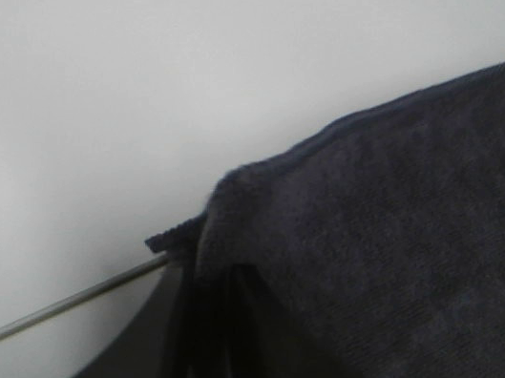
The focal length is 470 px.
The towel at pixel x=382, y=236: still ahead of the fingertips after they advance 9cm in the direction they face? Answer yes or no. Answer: no
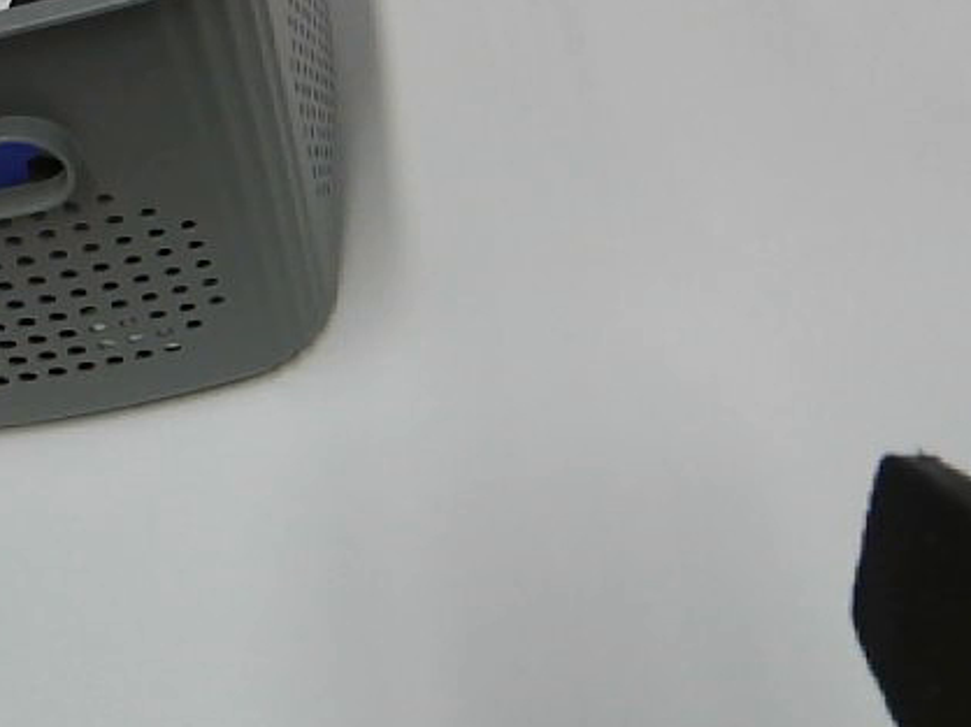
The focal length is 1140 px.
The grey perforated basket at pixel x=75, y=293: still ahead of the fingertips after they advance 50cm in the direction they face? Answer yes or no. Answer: no
